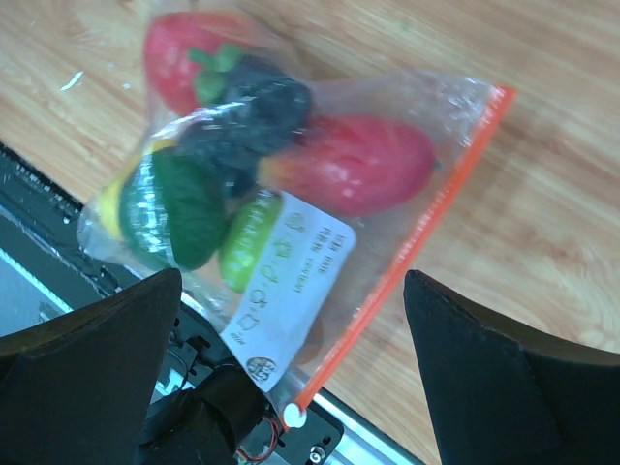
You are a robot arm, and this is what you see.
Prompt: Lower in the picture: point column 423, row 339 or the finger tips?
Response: point column 423, row 339

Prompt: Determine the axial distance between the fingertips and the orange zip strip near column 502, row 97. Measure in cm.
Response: 10.8 cm

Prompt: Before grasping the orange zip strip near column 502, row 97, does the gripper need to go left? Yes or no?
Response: no

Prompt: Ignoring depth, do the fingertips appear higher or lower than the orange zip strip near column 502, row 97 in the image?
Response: lower

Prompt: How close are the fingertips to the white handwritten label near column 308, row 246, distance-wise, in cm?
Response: 8.8 cm

